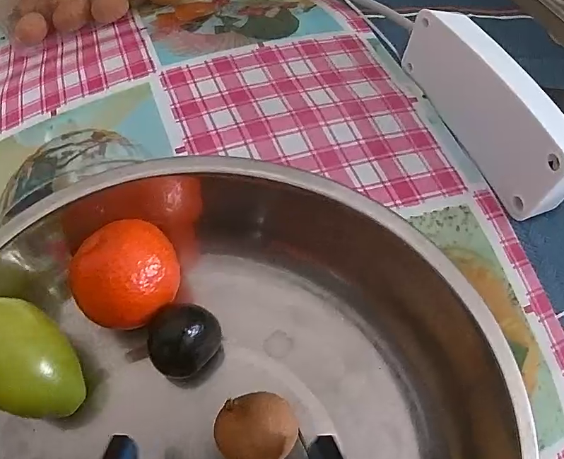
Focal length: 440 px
### I need to know which of the point at (201,281) and the point at (478,444) is farther from the camera.
The point at (201,281) is further.

### Distance from camera: which is greater, the point at (46,332) or the point at (408,324)?
I'd go with the point at (408,324).

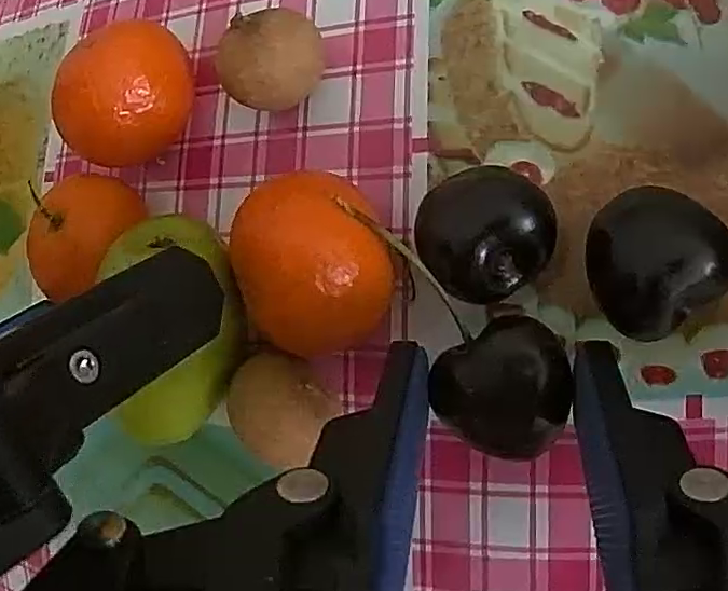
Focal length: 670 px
### I need to know which of the point at (620,482) and the point at (128,324) is farther from the camera.
The point at (128,324) is further.

### Distance from camera: which is greater, the point at (560,7) or the point at (383,519)?
I'd go with the point at (560,7).

